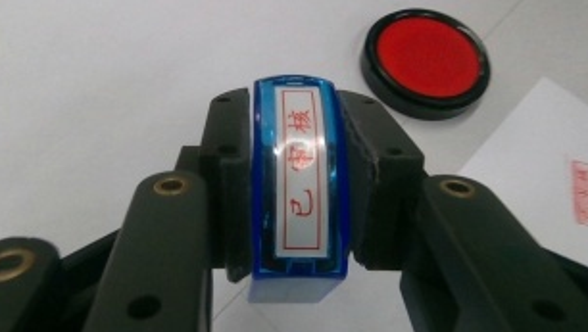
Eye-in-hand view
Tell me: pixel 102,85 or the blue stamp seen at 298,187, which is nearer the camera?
The blue stamp seen at 298,187
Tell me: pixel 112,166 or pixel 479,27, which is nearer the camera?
Pixel 112,166
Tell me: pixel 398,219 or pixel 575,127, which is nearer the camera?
Pixel 398,219
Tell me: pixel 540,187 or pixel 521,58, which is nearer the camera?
Pixel 540,187
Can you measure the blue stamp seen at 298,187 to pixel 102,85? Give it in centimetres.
16.0 centimetres
